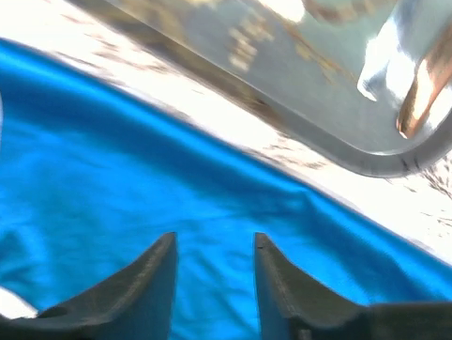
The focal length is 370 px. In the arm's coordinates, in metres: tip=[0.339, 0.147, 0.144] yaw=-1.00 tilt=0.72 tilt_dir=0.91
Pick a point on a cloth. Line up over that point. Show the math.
Cloth: pixel (98, 174)
Going straight down, the gripper lands at: (266, 189)
Error right in the image ≈ -0.137 m
Error up in the image ≈ 0.006 m
Image right, in the arm's axes = (cos(yaw), sin(yaw)) = (cos(-1.00), sin(-1.00)) = (0.540, -0.841)
Image up, in the arm's axes = (-sin(yaw), cos(yaw)) = (0.841, 0.540)
Move = error right × image right + error up × image up = -0.137 × (0.540, -0.841) + 0.006 × (0.841, 0.540) = (-0.069, 0.118) m
Goal = tip + move = (0.339, 0.147) + (-0.069, 0.118) = (0.270, 0.265) m
Distance to move = √((-0.069)² + 0.118²) = 0.137 m
Lined up before the move (within 0.02 m)? 0.137 ≥ 0.02, so no
